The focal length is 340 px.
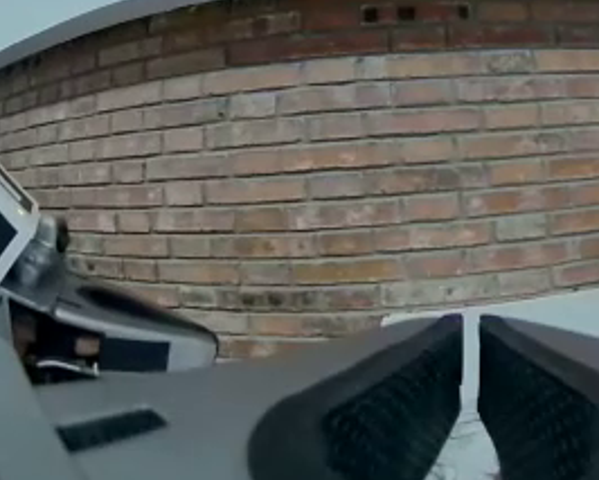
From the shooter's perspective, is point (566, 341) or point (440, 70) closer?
point (566, 341)

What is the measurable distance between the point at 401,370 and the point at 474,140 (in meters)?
0.628

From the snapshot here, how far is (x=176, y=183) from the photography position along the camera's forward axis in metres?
0.854

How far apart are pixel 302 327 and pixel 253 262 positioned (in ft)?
0.580

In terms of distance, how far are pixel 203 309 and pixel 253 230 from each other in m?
0.246

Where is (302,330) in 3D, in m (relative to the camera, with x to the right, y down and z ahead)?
(0.002, 0.199, 0.812)

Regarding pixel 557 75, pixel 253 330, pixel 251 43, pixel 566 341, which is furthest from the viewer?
pixel 253 330

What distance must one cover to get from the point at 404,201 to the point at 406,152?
0.101 metres

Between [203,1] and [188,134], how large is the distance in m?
0.293

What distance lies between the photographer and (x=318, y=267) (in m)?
0.762

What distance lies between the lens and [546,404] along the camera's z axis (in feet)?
0.217

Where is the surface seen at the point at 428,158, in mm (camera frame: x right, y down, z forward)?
(245, -155, 628)

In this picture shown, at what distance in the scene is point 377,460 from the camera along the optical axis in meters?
0.082

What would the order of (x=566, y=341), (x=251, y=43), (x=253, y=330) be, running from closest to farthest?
1. (x=566, y=341)
2. (x=251, y=43)
3. (x=253, y=330)

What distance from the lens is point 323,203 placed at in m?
0.728

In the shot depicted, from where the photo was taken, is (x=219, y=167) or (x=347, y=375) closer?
(x=347, y=375)

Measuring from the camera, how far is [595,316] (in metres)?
0.471

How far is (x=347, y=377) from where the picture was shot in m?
0.081

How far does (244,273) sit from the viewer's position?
2.728 feet

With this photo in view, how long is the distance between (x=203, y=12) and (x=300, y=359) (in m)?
0.888

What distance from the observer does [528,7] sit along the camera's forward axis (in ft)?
1.561

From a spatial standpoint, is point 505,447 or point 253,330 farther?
point 253,330

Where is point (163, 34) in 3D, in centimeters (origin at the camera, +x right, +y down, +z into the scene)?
(-37.4, -46.4, 80.4)
